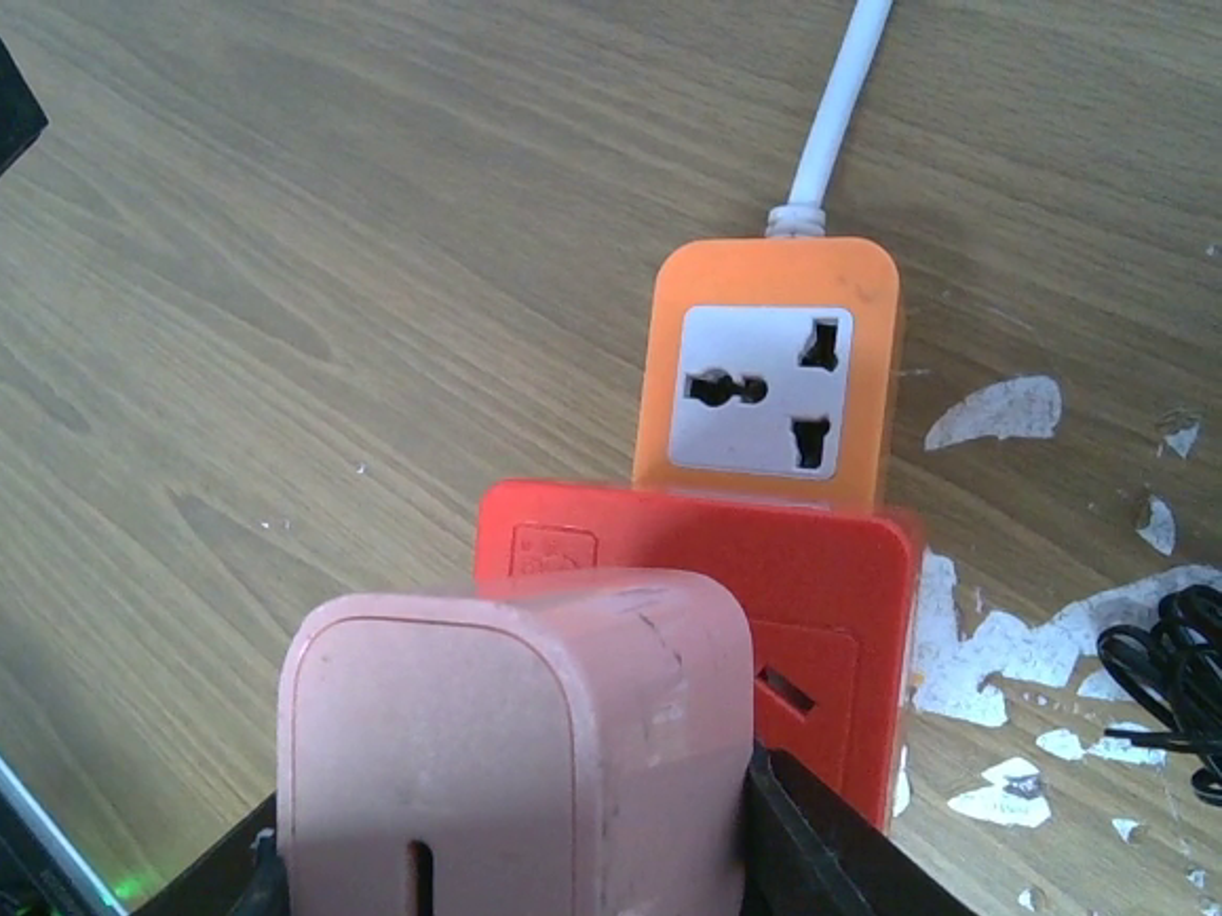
line length the free white socket at (760,399) to the pink adapter at (497,748) - 5 inches
greater camera distance (the pink adapter, the free white socket) - the free white socket
